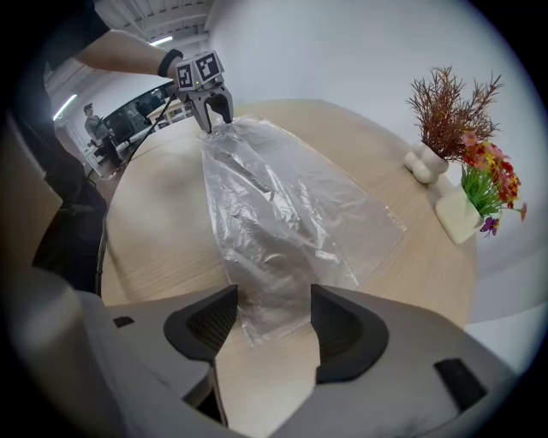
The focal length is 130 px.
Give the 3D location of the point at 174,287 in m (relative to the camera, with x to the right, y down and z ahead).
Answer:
(-0.106, 0.070, 0.105)

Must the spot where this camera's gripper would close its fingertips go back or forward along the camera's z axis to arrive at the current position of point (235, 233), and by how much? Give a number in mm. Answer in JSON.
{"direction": "forward", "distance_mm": 32}

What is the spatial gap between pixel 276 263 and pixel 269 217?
0.053 meters

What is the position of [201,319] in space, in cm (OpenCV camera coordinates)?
(-3.7, 4.9, 4.9)

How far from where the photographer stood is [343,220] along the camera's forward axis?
0.489 feet

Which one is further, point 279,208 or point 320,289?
point 279,208

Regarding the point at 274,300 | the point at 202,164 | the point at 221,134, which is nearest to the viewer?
the point at 274,300

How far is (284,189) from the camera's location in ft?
0.569

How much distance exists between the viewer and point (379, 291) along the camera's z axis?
4.08 inches

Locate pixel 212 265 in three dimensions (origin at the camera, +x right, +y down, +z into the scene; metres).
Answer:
(-0.064, 0.046, 0.119)

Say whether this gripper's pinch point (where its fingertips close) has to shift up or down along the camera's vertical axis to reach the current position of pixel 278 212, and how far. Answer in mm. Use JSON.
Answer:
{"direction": "up", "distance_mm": 63}

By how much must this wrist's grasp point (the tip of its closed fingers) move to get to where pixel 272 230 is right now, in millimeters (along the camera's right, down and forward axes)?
(3, -42, 34)

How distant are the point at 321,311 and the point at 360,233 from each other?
107 mm

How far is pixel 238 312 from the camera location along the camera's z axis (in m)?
0.098

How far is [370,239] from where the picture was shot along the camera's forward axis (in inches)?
5.33

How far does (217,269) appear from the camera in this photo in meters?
0.118

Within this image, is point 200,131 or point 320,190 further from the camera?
point 200,131

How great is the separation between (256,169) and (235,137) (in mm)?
148

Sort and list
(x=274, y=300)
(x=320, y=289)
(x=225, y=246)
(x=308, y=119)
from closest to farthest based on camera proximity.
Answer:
(x=320, y=289)
(x=274, y=300)
(x=225, y=246)
(x=308, y=119)

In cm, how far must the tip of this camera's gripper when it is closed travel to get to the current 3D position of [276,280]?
1.1

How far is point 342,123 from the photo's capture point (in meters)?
0.355

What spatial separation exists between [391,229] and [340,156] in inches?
6.57

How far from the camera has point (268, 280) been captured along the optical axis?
11.4 centimetres

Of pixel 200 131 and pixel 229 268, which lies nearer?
pixel 229 268

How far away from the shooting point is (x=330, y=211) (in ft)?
0.509

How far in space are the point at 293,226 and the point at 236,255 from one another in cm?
6.9

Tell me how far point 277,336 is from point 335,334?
0.055 meters
